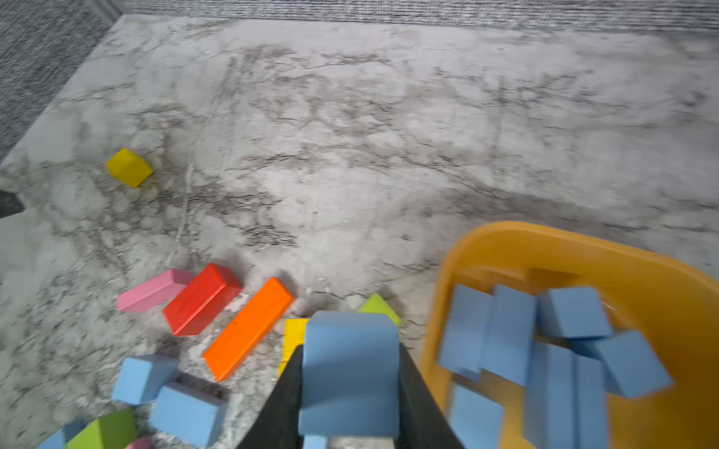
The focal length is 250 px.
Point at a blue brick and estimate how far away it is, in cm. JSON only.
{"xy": [148, 371], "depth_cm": 21.9}
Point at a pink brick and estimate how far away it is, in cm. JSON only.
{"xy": [163, 287], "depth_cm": 24.9}
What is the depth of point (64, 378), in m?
0.262
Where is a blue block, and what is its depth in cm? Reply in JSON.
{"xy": [350, 362], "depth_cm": 7.9}
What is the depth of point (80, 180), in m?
0.370
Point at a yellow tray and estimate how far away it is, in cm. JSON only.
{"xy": [493, 259], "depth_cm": 21.2}
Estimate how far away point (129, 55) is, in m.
0.470
